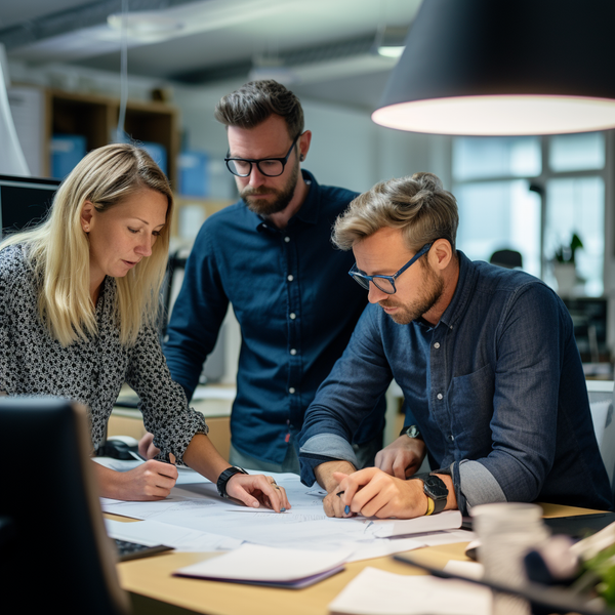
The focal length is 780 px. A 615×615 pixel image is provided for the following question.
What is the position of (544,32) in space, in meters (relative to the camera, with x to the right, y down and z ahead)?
(0.36, -0.41, 1.17)

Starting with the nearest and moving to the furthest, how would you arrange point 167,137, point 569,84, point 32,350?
point 569,84 < point 32,350 < point 167,137

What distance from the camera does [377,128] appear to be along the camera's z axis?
9414 mm

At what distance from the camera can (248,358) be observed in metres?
2.24

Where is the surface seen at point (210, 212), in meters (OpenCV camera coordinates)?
(-0.88, -0.86, 7.05)

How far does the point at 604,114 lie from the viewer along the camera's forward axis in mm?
1503

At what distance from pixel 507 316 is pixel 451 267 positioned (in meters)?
0.19

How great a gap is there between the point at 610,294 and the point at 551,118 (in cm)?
479

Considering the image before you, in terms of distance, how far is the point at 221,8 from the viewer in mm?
5387

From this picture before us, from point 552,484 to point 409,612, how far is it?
0.78 metres

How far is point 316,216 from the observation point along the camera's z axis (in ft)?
7.18

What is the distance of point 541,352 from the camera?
156cm

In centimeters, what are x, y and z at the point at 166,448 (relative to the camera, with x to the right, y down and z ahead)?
(-32, 32, 179)

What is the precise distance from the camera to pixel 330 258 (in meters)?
2.16

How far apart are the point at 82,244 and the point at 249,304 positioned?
67cm

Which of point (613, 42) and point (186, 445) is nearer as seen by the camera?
point (613, 42)

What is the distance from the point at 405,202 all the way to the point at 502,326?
1.10ft

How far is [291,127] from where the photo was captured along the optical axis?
208cm

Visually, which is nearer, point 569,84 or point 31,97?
point 569,84

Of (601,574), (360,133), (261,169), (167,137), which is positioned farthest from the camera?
(360,133)

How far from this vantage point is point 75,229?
1.61 metres

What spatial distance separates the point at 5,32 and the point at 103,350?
5.56m

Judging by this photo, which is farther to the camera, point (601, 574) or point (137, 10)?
point (137, 10)
